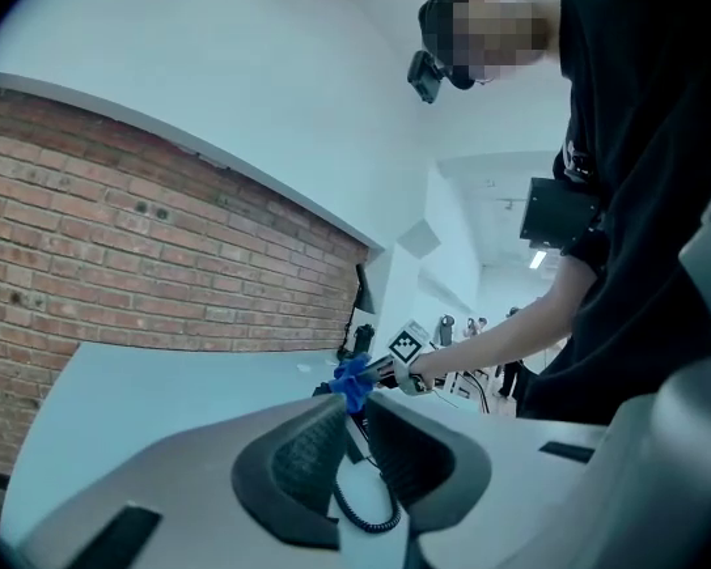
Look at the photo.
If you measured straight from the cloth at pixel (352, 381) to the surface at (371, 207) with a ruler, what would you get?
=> 91 centimeters
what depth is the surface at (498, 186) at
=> 251 centimeters
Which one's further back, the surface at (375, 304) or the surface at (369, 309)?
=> the surface at (375, 304)
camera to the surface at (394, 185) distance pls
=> 121 centimeters
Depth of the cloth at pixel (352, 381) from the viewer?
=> 43 centimeters
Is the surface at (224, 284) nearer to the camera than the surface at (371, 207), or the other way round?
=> the surface at (224, 284)
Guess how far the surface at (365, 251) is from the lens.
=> 130 centimeters
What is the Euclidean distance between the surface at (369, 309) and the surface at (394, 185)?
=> 83 centimeters
